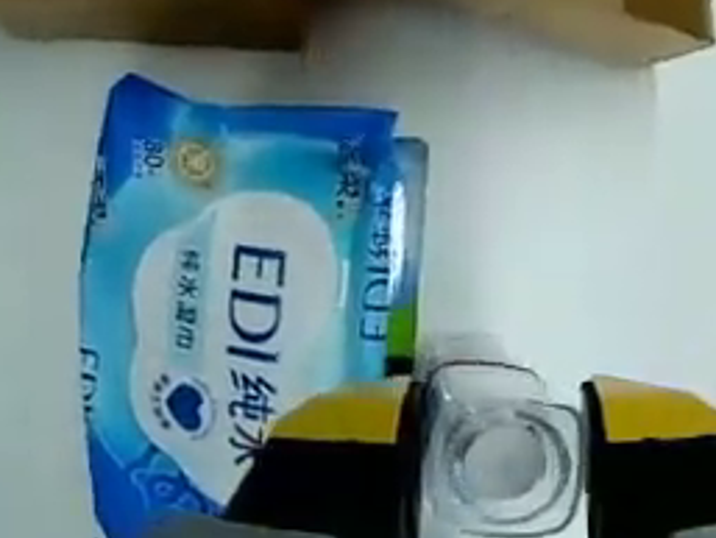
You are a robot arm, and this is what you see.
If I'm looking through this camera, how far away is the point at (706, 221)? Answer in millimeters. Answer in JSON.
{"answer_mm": 208}
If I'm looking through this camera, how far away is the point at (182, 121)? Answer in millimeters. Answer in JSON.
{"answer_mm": 185}
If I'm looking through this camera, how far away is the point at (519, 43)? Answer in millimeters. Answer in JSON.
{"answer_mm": 219}
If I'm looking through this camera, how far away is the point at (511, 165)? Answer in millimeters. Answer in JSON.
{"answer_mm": 218}
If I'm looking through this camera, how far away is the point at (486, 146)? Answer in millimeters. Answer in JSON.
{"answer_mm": 219}
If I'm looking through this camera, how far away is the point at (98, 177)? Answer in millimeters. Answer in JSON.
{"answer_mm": 194}
